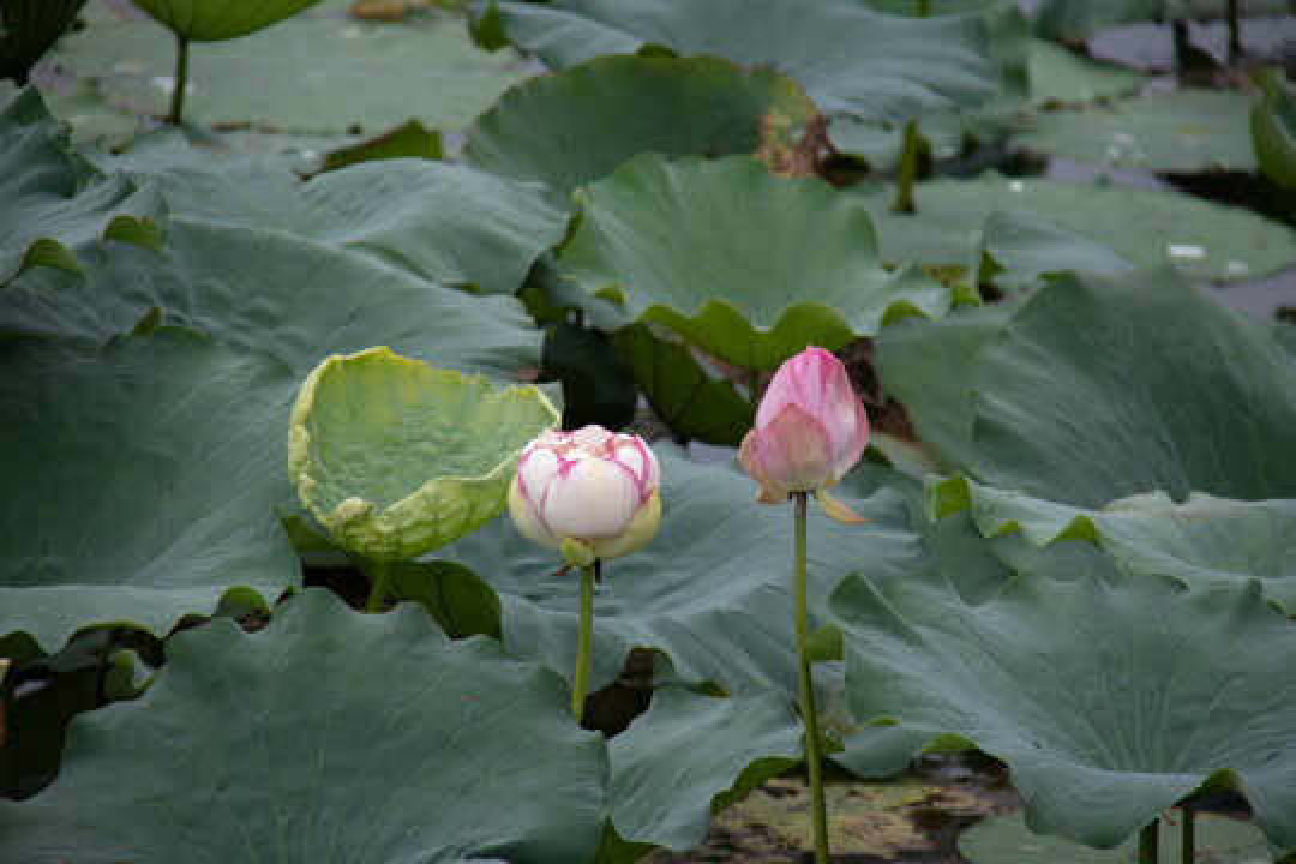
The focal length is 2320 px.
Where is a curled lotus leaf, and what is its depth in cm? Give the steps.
Pixel: (406, 450)
Opposite edges: (289, 462), (555, 426)
Size in the image = sqrt((555 - 289)^2 + (462 - 426)^2) = 268 px
Real size ≈ 20.1 cm
Depth = focal length * real size / size in the image = 2320 * 20.1 / 268 = 174.0 cm
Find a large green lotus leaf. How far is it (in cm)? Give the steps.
Pixel: (694, 582)
Opposite edges: (502, 606), (925, 553)
Size in the image = sqrt((925 - 502)^2 + (606 - 553)^2) = 426 px
Real size ≈ 34.1 cm
Depth = focal length * real size / size in the image = 2320 * 34.1 / 426 = 185.7 cm
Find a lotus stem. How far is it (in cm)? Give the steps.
Pixel: (584, 644)
Opposite edges: (577, 721), (589, 565)
Size in the image = sqrt((589 - 577)^2 + (721 - 565)^2) = 156 px
Real size ≈ 10.7 cm
Depth = focal length * real size / size in the image = 2320 * 10.7 / 156 = 159.1 cm
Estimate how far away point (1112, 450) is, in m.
2.086
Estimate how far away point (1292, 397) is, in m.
2.169
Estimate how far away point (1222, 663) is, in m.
1.662
